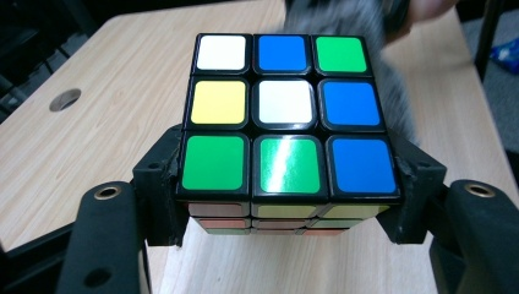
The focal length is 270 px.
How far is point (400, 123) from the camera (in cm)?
15.8
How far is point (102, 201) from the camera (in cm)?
6.7
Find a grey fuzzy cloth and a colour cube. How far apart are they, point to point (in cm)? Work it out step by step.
Grey fuzzy cloth: pixel (347, 17), depth ≈ 15.1 cm
Colour cube: pixel (287, 165), depth ≈ 7.8 cm
Difference across the image ≈ 9.0 cm
Depth difference = 15.1 - 7.8 = 7.3 cm
Distance = √(difference across the image² + depth difference²) = √(9.0² + 7.3²) = 11.6 cm
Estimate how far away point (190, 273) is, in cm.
19.9
